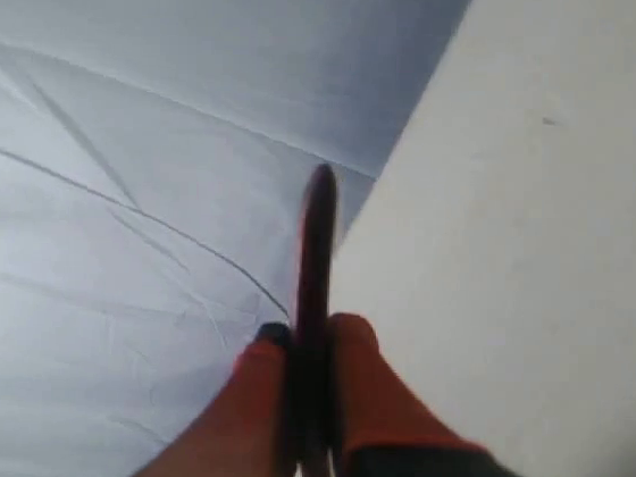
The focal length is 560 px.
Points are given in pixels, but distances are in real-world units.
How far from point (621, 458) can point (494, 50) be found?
279 mm

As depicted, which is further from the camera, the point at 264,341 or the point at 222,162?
the point at 222,162

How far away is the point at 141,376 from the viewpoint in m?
0.76

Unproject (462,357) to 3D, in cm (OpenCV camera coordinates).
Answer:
(8.2, 6.7, 32.5)

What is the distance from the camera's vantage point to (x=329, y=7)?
550 millimetres

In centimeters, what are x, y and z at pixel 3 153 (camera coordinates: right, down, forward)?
(-33.6, -9.1, 59.2)

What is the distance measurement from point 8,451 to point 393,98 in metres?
0.72

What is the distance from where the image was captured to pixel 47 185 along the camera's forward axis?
0.62 metres

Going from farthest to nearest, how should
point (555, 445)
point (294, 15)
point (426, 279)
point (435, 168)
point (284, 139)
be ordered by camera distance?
1. point (284, 139)
2. point (294, 15)
3. point (435, 168)
4. point (426, 279)
5. point (555, 445)

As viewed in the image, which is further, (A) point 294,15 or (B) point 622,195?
(A) point 294,15

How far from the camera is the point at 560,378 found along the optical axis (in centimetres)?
25.8

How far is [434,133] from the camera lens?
446mm

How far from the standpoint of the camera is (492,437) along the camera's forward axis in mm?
284

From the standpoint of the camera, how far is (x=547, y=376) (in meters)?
0.27

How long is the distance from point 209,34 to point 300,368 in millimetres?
516

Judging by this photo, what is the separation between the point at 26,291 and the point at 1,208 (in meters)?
0.11

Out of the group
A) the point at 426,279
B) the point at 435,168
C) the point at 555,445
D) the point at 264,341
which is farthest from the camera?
the point at 435,168

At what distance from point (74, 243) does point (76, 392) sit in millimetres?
233

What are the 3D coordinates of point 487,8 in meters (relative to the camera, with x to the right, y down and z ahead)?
(0.130, -0.176, 0.427)

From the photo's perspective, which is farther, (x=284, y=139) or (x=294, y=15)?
(x=284, y=139)

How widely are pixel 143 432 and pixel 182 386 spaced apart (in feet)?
0.33

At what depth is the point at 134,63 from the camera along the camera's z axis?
559 mm

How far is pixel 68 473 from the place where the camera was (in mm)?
835
